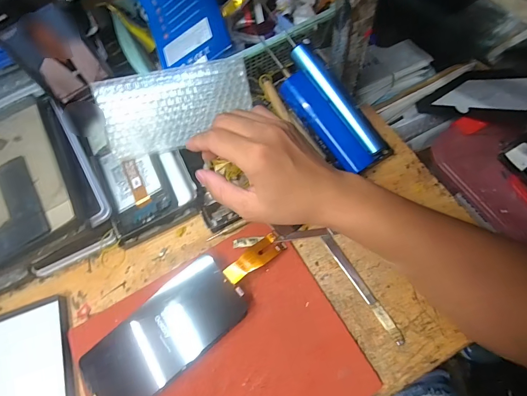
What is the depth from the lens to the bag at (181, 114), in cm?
39.1
